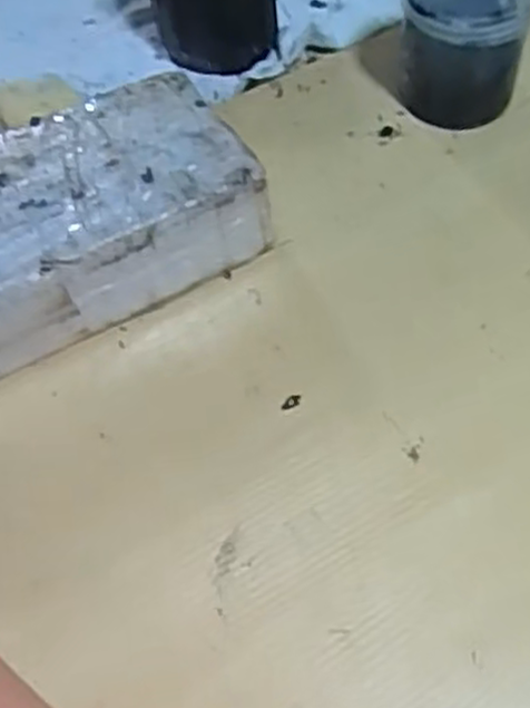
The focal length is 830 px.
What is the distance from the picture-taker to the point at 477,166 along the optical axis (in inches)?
21.37

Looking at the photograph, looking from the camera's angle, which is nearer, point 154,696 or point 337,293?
point 154,696

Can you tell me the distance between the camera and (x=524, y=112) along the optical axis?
22.35 inches

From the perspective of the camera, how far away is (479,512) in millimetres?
412

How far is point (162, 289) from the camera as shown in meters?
0.481

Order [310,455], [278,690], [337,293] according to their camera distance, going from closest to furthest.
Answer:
[278,690], [310,455], [337,293]

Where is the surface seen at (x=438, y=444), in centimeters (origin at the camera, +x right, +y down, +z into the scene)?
(9.2, 4.9, 43.2)

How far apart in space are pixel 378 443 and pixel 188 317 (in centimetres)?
13.5

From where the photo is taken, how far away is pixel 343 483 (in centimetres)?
42.1

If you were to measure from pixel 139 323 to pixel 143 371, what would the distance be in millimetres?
32

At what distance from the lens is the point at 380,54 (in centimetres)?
58.3

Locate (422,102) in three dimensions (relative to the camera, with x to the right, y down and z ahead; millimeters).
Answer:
(106, -162, 563)

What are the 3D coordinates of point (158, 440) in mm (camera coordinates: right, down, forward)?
(-54, 47, 443)

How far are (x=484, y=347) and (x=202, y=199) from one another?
0.172 m

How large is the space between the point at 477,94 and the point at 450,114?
0.93 inches

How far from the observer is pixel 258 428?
0.444 m

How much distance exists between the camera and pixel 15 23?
639mm

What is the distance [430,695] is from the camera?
1.171 ft

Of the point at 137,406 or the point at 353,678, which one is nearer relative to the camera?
the point at 353,678

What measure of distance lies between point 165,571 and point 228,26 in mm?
393

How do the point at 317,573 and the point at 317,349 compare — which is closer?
the point at 317,573

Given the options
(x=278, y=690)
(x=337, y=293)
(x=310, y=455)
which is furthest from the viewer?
(x=337, y=293)

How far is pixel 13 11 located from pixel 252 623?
0.481 metres
